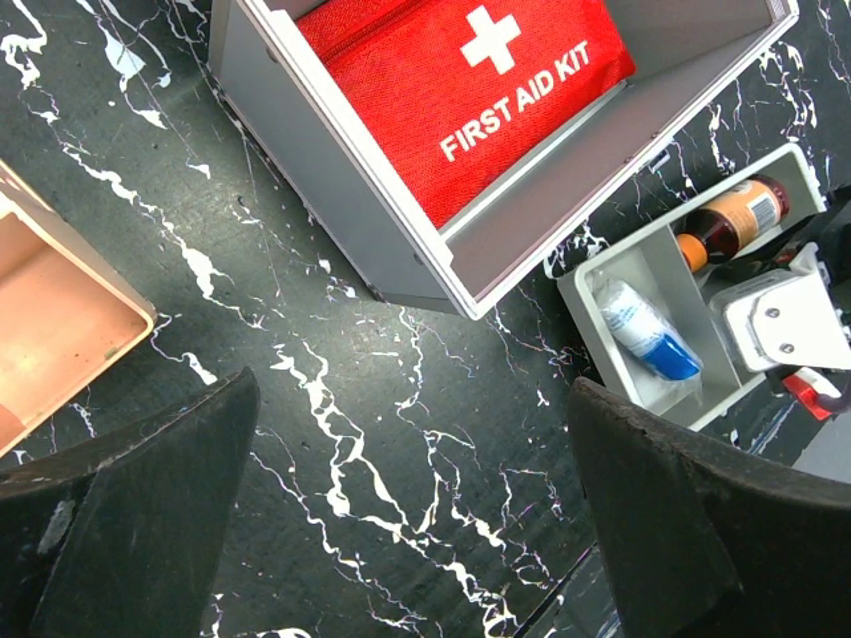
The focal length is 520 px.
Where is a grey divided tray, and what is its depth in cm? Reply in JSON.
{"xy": [645, 259], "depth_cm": 39.5}
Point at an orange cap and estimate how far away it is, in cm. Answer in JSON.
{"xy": [693, 249], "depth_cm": 37.1}
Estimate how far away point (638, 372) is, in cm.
40.5
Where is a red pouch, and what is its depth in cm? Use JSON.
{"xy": [456, 85], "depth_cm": 29.2}
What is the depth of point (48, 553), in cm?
6.7
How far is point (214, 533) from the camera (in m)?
0.120
